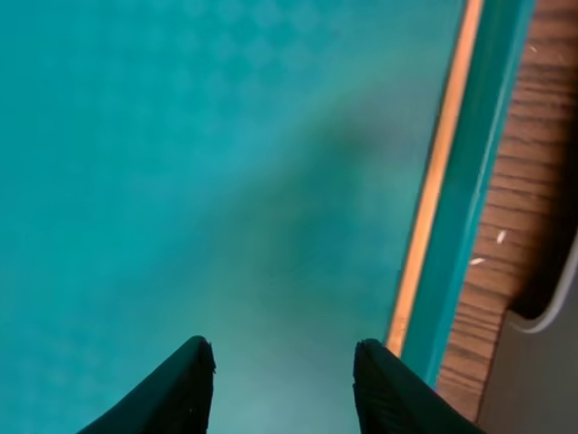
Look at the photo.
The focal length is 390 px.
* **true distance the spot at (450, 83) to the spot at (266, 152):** 8.7 cm.
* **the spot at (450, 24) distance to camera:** 16.8 cm.
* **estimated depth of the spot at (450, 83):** 16.9 cm.
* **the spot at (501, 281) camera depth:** 17.6 cm.
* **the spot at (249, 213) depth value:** 19.1 cm.
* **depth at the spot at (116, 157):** 20.0 cm.
